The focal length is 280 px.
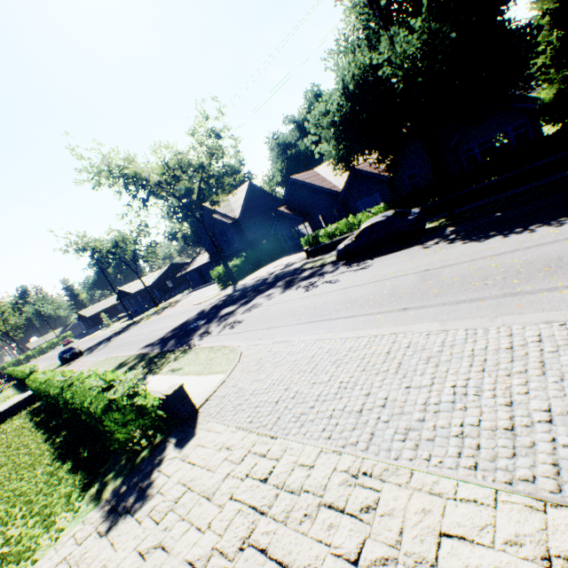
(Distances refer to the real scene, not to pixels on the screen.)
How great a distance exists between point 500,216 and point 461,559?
12375 mm

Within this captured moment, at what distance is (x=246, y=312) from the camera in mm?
16047

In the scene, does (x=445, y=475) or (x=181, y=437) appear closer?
(x=445, y=475)

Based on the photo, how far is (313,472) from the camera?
14.1 ft

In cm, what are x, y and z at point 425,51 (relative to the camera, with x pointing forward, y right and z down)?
(1130, 563, -927)

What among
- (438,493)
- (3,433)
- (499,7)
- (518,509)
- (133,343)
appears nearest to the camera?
(518,509)

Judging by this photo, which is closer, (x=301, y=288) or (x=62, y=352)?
(x=301, y=288)

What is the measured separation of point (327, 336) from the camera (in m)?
8.35

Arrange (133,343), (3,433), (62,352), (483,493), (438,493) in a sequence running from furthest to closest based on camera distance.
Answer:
(62,352)
(133,343)
(3,433)
(438,493)
(483,493)

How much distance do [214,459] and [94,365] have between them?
22.7 m

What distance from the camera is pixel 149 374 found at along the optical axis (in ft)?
42.8

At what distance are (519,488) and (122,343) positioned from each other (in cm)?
3230

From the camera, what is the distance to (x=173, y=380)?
427 inches

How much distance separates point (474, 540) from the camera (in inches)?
109

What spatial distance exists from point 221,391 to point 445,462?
608 cm

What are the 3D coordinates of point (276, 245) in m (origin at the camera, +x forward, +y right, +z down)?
(39.28, -1.04, -5.34)

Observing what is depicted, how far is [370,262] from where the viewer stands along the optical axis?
1388 centimetres

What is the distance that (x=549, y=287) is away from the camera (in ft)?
18.9

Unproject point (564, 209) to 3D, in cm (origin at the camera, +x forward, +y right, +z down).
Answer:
(908, 898, -240)

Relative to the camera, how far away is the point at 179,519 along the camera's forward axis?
15.3ft

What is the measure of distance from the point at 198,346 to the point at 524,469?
12.6 meters

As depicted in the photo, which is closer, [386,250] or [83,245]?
[386,250]

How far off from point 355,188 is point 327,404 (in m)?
25.5
